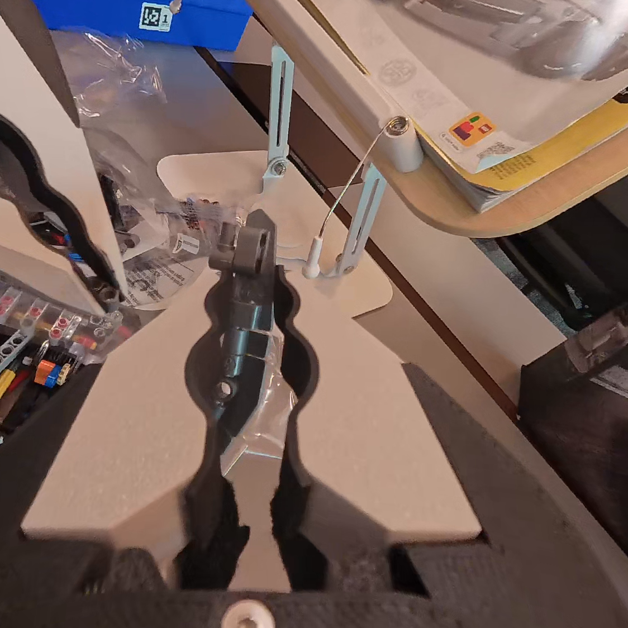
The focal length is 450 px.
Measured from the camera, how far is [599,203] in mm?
1157

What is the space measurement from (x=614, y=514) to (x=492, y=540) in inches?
15.95

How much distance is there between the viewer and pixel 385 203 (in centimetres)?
56.3

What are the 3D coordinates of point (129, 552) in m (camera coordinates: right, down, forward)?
(-0.025, 0.032, 0.057)

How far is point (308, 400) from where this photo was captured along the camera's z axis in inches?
3.42

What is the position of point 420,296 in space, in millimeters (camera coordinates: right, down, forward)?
(105, -17, 477)

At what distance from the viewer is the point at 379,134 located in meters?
0.254

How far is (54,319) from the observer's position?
0.245 m

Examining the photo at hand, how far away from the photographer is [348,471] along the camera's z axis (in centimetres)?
7.3

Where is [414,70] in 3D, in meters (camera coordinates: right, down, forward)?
(0.054, -0.135, 0.261)

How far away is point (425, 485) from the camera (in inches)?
2.85

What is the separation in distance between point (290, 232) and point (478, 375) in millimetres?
220

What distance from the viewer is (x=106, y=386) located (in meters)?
0.083

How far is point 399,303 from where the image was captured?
17.96 inches
